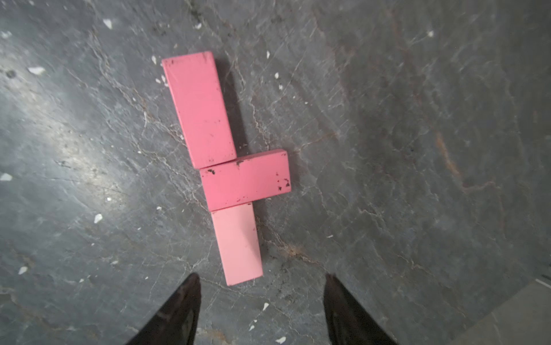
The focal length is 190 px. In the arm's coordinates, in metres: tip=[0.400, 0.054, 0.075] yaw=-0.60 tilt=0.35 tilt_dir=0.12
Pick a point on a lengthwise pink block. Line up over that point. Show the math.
Lengthwise pink block: pixel (190, 71)
Where the gripper would land: (249, 232)
Error right in the picture ≈ -0.033 m
Error up in the picture ≈ 0.098 m
Picture right, in the arm's axes = (cos(yaw), sin(yaw)) = (cos(-0.60), sin(-0.60)) = (0.825, -0.565)
Picture up, in the arm's axes = (-sin(yaw), cos(yaw)) = (0.565, 0.825)
Move = error right × picture right + error up × picture up = -0.033 × (0.825, -0.565) + 0.098 × (0.565, 0.825) = (0.028, 0.099) m
New position = tip + move = (0.400, 0.054) + (0.028, 0.099) = (0.428, 0.153) m
Length of the move = √(0.028² + 0.099²) = 0.103 m
Lined up to begin with (within 0.02 m)? 0.103 ≥ 0.02, so no
